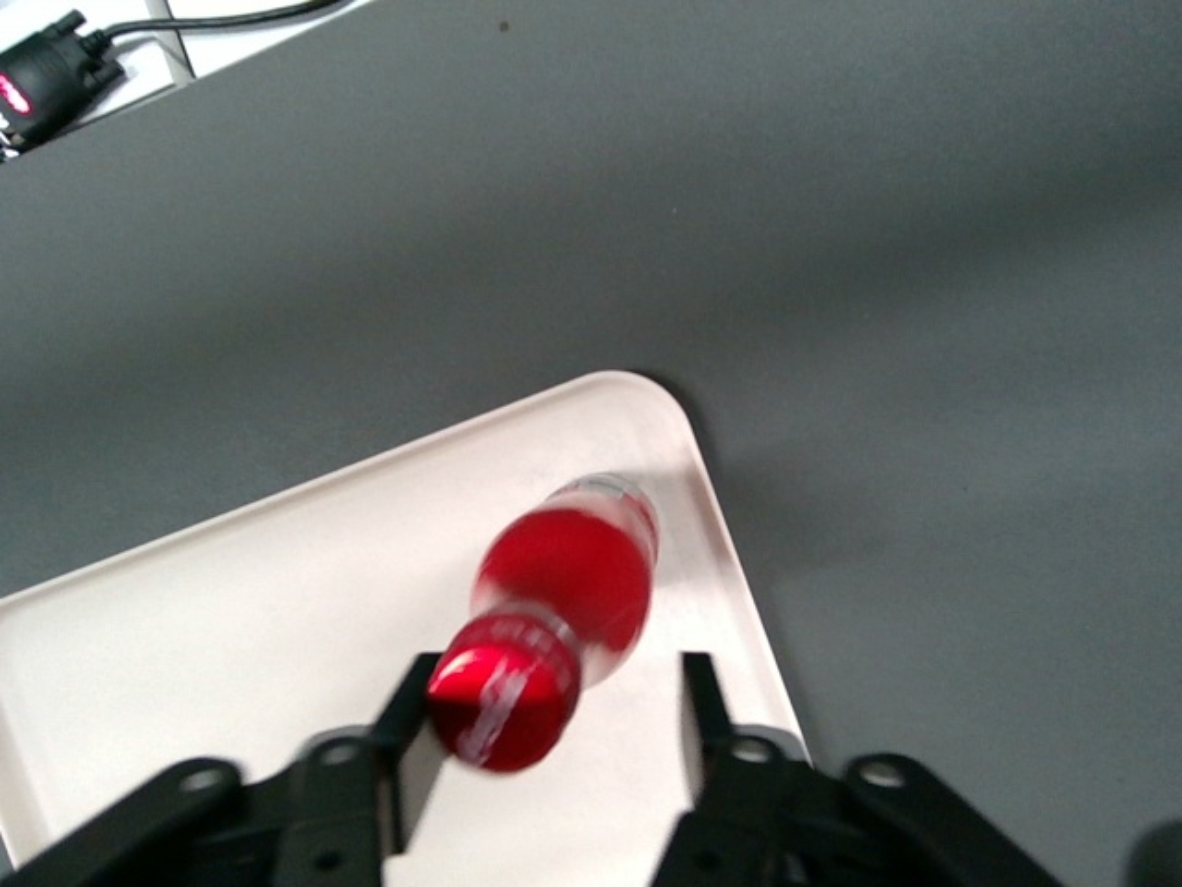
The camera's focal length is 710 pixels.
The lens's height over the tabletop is 30.6 centimeters.
